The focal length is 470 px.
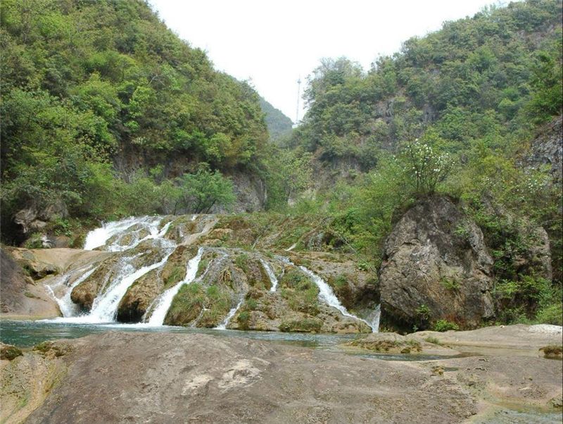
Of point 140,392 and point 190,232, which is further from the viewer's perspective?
point 190,232

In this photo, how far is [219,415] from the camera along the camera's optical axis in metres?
3.99

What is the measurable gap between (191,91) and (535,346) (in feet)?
137

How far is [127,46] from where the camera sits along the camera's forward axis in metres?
43.0

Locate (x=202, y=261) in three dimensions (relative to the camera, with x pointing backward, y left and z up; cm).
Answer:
(-1644, 279, -175)

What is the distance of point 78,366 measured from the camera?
17.6 feet

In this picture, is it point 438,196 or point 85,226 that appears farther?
point 85,226

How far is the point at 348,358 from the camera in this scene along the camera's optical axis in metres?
5.68

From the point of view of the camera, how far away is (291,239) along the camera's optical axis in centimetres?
2433

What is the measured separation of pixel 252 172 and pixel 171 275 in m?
30.8

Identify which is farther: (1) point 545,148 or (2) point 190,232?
(2) point 190,232

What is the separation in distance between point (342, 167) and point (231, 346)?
2314 inches

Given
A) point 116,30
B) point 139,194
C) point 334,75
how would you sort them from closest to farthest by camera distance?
point 139,194 → point 116,30 → point 334,75

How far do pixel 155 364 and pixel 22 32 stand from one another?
34.7m

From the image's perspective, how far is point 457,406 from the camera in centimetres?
426

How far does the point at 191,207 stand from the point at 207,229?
11.3 m

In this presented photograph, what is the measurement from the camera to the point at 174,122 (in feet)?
128

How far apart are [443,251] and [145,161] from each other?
30367mm

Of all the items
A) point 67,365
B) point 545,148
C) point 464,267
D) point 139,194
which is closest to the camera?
point 67,365

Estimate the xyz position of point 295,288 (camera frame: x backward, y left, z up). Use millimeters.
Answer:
(-15375, -475, -2514)

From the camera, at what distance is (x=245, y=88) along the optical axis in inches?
2131

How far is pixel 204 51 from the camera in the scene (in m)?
51.6

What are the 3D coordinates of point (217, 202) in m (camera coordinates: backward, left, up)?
(-37.84, 5.22, 0.77)
